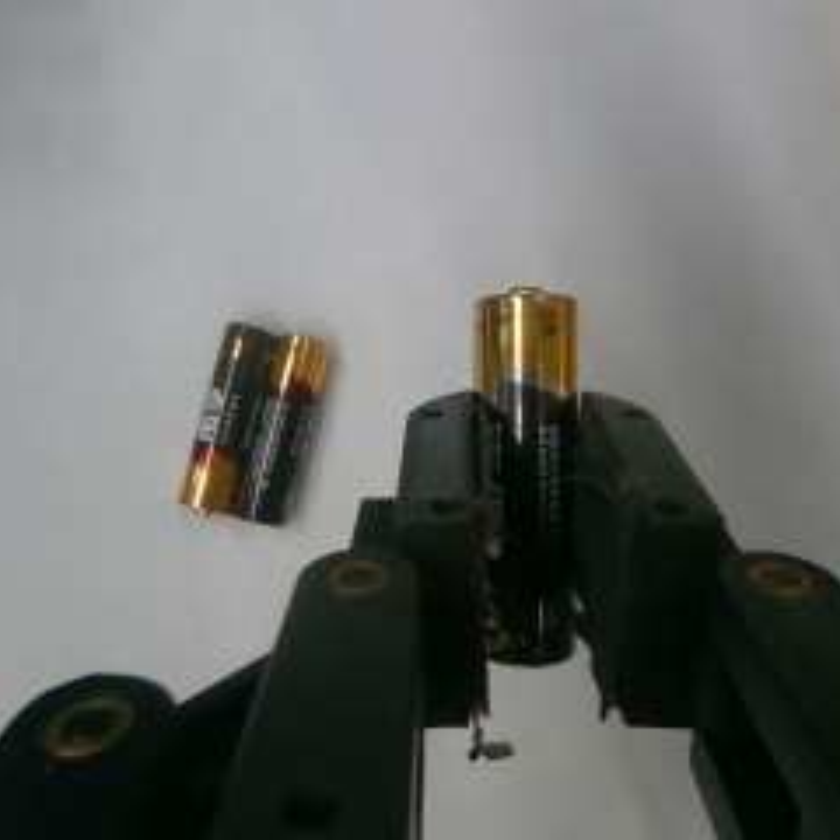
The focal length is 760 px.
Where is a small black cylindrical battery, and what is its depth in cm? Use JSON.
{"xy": [299, 358], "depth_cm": 19.7}
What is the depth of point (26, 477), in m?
0.20
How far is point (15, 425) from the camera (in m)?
0.21
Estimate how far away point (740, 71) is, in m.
0.22
